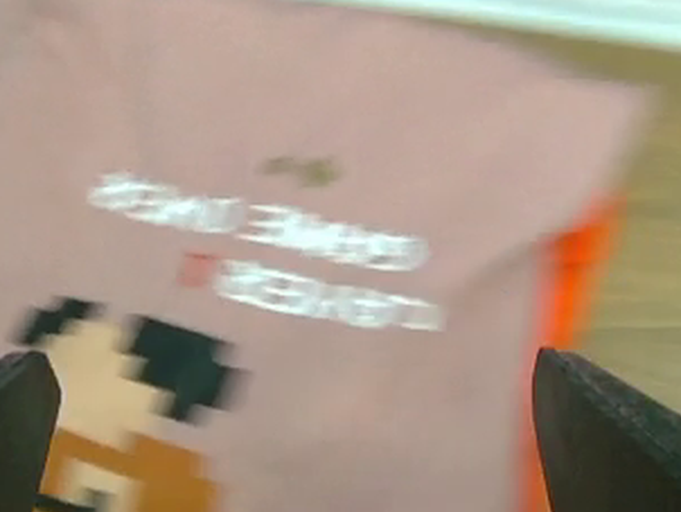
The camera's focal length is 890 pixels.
Q1. Depth reading at point 488,294? Use centimetres. Round it. Don't use digits.
A1. Thirty centimetres

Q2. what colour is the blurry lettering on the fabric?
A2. the lettering is white.

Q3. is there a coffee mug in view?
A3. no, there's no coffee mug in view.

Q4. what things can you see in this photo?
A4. there's a pink piece of fabric with a pixel-style print and lettering, something bright orange beside it, a tan surface, a pale strip along the top and two dark gripper fingers.

